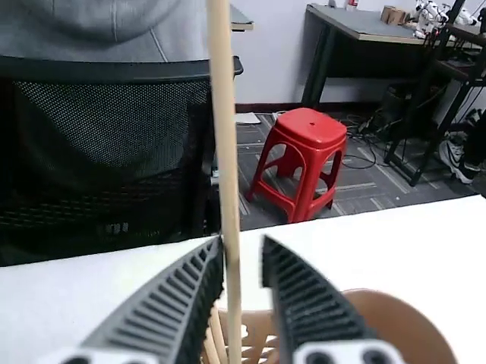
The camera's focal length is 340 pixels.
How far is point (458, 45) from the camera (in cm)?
169.8
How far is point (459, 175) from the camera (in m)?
1.872
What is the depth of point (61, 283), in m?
0.335
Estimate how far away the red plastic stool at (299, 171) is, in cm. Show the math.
True span ~ 42.6 cm
Opposite edges: (285, 210), (320, 113)
Apparent span = sqrt((320 - 285)**2 + (210 - 113)**2) = 103 px
Depth = focal length * true span / apparent span = 340 * 42.6 / 103 = 140.6 cm
